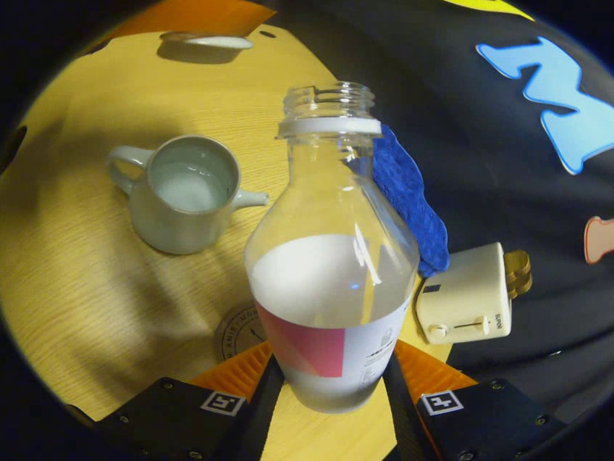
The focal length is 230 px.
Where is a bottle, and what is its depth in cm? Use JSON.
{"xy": [332, 256], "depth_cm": 6.6}
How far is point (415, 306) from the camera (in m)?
0.35
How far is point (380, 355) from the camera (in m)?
0.09
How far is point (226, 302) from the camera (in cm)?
17.4
